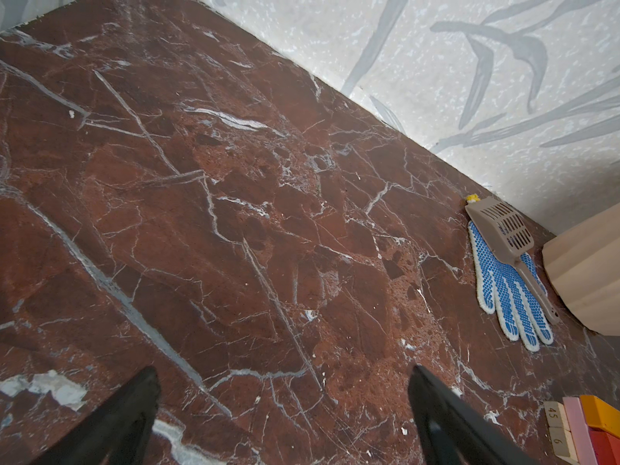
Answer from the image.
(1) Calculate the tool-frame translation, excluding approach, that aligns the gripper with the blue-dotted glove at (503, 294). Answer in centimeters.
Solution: 30.8 right and 14.7 down
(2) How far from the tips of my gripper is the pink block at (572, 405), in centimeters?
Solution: 40.4
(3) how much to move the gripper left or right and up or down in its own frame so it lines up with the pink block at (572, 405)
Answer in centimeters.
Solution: 32.8 right and 20.7 down
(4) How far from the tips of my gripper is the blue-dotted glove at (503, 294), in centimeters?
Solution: 40.6
